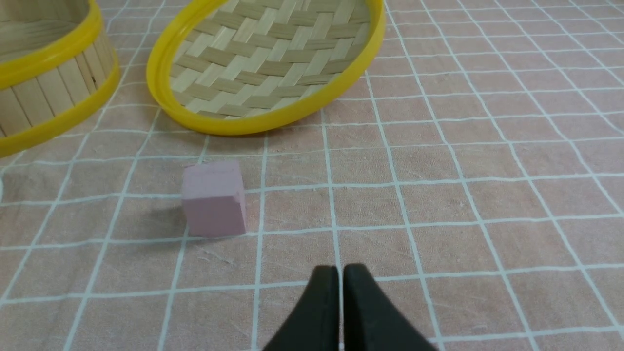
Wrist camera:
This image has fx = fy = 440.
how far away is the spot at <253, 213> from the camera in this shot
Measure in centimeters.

30.3 centimeters

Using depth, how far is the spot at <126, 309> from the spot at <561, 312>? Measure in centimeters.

24.2 centimeters

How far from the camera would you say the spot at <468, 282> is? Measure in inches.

10.2 inches

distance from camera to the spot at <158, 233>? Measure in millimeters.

291 millimeters

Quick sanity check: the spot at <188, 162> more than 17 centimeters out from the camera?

Yes

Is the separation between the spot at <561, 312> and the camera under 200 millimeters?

No

